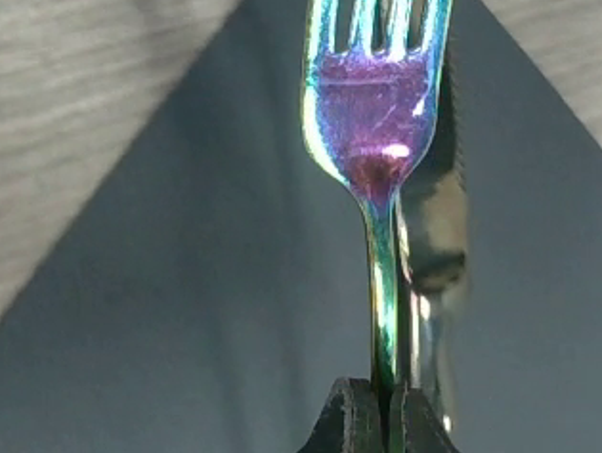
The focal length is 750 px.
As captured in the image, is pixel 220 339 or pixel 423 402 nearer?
pixel 423 402

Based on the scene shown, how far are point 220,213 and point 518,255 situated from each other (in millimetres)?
84

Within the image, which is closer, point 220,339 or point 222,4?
point 222,4

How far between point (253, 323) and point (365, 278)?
0.099 ft

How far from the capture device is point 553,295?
0.211m

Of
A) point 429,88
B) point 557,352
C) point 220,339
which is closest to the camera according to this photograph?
point 429,88

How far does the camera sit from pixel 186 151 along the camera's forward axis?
16.2 cm

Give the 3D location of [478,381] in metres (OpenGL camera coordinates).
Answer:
(0.051, -0.045, -0.210)

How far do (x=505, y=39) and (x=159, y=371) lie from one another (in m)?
0.113

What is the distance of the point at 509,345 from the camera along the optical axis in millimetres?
210

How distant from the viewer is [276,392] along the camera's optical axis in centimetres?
18.7

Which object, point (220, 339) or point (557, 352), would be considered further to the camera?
point (557, 352)

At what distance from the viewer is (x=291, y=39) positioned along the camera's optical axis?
6.43 inches

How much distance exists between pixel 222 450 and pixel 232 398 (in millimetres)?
14

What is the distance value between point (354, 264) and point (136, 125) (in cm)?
6.0

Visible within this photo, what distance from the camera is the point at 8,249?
155 mm

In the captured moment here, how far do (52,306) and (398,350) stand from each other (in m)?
0.072

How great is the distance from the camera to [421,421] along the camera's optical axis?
0.118 meters

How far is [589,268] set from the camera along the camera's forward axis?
8.39 inches

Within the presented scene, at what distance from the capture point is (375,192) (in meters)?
0.128

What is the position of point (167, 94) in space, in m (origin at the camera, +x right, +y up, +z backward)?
(-0.026, 0.026, -0.158)

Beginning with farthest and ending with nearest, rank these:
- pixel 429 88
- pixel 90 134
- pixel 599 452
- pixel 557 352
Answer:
pixel 599 452 → pixel 557 352 → pixel 90 134 → pixel 429 88

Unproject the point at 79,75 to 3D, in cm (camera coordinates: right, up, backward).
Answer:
(-4.1, 2.8, -15.1)
